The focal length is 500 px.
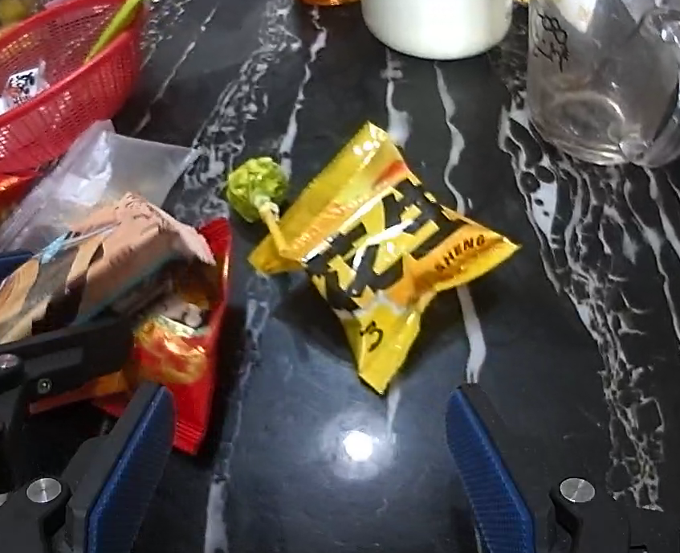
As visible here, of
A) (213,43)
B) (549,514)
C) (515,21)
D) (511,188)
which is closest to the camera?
(549,514)

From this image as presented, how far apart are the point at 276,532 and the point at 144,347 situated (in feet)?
0.247

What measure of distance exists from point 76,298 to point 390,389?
0.110 metres

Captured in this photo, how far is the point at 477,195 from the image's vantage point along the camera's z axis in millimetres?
215

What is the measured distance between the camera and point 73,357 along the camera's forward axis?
0.421 ft

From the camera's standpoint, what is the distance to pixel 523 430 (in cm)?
15.3

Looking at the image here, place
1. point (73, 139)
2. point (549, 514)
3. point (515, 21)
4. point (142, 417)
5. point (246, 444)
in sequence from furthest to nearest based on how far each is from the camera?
point (515, 21) > point (73, 139) > point (246, 444) > point (142, 417) > point (549, 514)

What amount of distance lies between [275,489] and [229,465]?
18 mm

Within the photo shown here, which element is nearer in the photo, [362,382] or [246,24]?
[362,382]

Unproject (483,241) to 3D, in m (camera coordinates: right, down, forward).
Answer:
(0.052, -0.012, 0.174)

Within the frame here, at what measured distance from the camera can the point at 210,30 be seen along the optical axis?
0.346 meters

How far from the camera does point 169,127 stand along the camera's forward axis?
0.272m

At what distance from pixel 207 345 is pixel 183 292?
2.2cm

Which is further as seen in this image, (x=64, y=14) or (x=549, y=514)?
(x=64, y=14)

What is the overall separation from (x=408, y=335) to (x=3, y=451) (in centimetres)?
12.6

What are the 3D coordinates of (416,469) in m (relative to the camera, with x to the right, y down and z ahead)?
(0.025, 0.062, 0.150)

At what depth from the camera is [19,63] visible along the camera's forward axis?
309 millimetres

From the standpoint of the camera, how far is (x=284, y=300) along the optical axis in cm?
19.4

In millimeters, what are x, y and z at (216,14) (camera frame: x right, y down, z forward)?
(-102, -219, 365)

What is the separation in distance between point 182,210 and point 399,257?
0.392 ft

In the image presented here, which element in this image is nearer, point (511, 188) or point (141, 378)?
point (141, 378)

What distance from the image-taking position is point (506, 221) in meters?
0.204

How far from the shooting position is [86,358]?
0.135 meters
